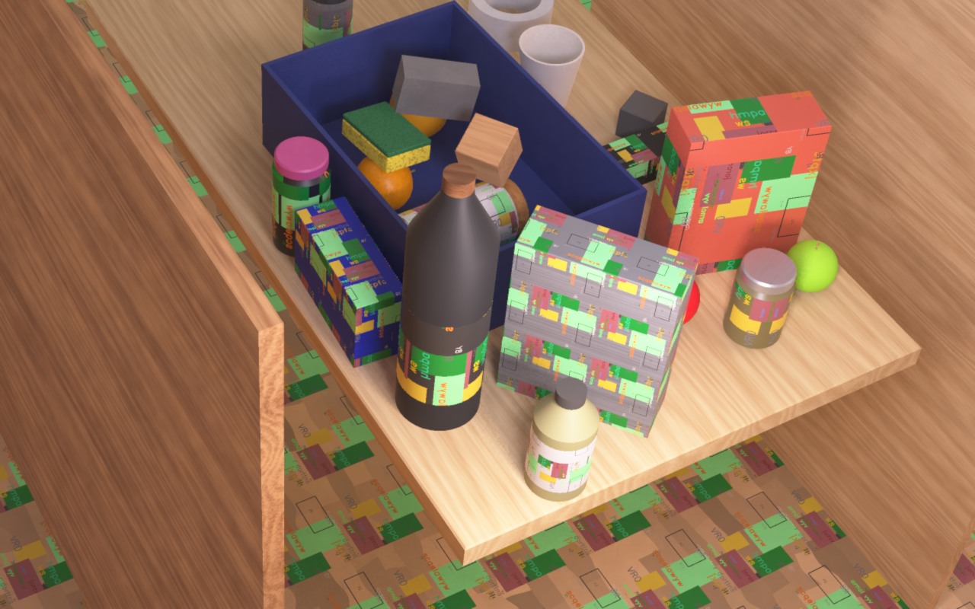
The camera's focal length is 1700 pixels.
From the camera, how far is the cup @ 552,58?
209 cm.

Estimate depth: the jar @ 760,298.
177 cm.

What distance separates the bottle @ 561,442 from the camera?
160 cm.

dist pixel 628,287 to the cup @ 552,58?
57 cm.

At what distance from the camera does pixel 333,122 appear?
203 cm.

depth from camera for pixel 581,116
208 cm.

